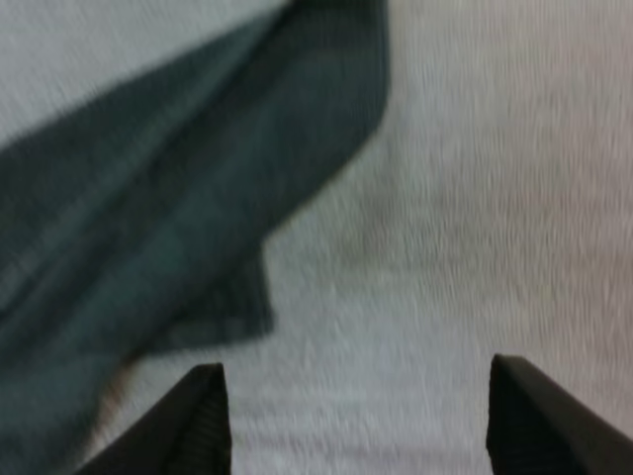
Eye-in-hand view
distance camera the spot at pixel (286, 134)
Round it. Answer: 13 in.
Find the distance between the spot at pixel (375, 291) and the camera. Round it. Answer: 13 in.
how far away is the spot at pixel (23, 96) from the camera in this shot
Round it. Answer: 14 in.
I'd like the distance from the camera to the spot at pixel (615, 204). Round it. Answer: 12 in.
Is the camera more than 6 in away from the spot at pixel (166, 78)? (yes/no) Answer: Yes.
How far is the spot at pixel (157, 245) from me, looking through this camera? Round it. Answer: 13 in.
